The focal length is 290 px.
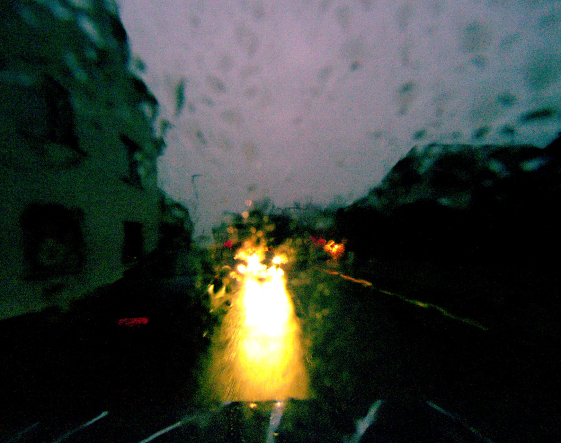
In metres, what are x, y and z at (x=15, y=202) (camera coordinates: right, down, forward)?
(-4.81, -0.33, 5.41)

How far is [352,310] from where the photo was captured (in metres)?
7.81

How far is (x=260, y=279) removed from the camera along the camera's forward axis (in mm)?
17310

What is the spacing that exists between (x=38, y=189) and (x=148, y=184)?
218 inches

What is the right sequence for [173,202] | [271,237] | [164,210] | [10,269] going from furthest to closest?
[271,237], [173,202], [164,210], [10,269]

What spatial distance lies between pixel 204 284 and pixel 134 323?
5.07ft

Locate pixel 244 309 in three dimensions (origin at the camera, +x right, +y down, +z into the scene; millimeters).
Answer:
(-1026, 2576, 8313)

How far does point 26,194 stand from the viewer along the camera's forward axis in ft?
18.6

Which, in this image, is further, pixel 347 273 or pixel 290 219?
pixel 290 219

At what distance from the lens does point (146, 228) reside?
11.0 m

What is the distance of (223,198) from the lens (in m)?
37.5

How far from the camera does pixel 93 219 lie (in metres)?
7.77

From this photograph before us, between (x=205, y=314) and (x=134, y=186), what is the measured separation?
666 cm

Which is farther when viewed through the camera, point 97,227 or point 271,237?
point 271,237

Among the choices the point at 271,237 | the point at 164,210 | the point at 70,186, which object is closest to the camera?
the point at 70,186

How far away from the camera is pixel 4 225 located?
514cm

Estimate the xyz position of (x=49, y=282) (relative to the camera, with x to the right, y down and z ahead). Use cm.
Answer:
(-486, 129, 606)

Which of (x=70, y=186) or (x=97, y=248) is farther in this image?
(x=97, y=248)

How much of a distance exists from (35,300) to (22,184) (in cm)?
225

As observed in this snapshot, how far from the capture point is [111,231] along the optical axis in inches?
335

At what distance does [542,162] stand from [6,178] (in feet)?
71.1

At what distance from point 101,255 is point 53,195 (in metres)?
2.15

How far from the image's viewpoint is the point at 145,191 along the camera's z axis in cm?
1119
